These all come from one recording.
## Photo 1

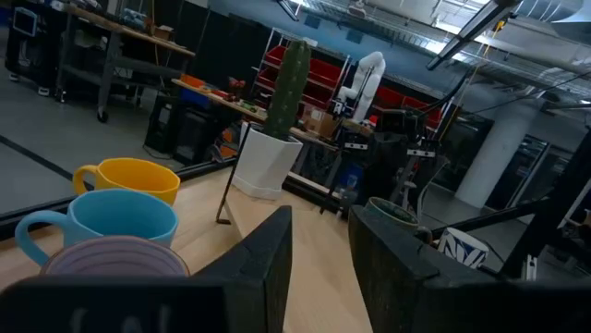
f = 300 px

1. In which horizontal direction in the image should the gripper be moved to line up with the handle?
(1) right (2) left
(2)
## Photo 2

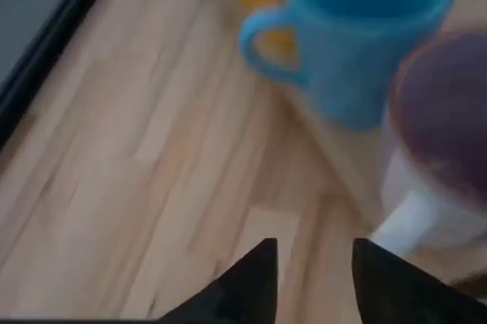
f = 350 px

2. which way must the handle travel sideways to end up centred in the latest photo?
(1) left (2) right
(1)
